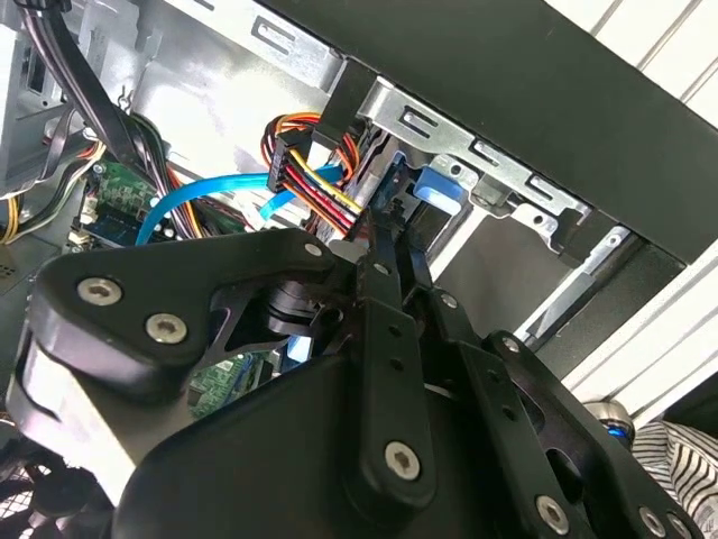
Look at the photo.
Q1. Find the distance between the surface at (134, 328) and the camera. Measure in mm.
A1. 67

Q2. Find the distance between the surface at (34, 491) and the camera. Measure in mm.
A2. 322

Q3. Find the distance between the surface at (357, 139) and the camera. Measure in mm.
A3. 219

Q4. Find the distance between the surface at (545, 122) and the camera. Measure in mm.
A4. 128

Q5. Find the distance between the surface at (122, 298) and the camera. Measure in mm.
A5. 71

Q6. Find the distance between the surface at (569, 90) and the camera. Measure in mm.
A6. 123

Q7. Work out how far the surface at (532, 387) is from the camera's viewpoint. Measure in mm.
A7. 107

